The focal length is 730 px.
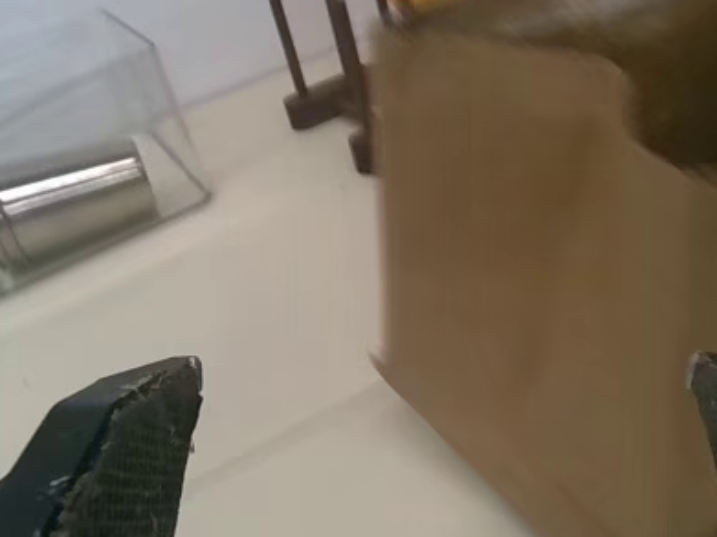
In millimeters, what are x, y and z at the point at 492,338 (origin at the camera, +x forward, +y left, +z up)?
(187, -35, -18)

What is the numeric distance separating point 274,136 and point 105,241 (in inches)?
5.34

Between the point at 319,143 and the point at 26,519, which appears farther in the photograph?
the point at 319,143

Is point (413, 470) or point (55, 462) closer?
point (55, 462)

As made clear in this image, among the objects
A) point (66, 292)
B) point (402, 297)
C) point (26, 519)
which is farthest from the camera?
point (66, 292)

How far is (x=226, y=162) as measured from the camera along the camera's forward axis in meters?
0.49

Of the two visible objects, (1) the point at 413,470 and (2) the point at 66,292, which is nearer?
(1) the point at 413,470

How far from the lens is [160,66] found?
567mm

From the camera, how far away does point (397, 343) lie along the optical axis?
0.23 meters

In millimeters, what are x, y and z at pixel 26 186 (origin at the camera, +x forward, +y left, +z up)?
(410, 184, 45)

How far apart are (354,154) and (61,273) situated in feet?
0.59

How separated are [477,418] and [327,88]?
0.34 meters

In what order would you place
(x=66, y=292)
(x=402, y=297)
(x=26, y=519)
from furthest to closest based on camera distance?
(x=66, y=292) → (x=402, y=297) → (x=26, y=519)

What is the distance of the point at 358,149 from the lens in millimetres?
420

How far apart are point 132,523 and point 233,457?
190mm

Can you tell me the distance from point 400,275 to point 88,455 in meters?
0.15

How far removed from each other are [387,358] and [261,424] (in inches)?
2.54

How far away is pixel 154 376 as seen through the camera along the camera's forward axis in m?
0.09

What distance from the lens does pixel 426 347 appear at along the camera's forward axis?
21.5 centimetres

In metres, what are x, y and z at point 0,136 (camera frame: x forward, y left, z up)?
(0.536, 0.258, 0.095)

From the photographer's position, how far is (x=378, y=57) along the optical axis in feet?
0.59

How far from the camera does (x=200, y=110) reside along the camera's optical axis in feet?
1.89

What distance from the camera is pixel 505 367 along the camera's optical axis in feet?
0.62
